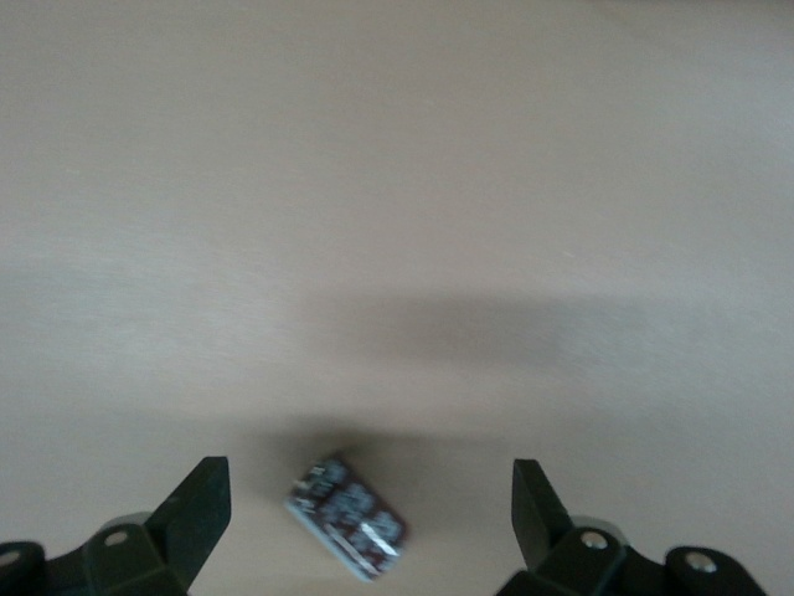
The z-distance from the camera to the dark red capacitor near <346, 519> is 7.5 inches.
The dark red capacitor near <346, 519> has a width of 1.1 inches.
The physical length of the dark red capacitor near <346, 519> comes to roughly 2.0 inches.
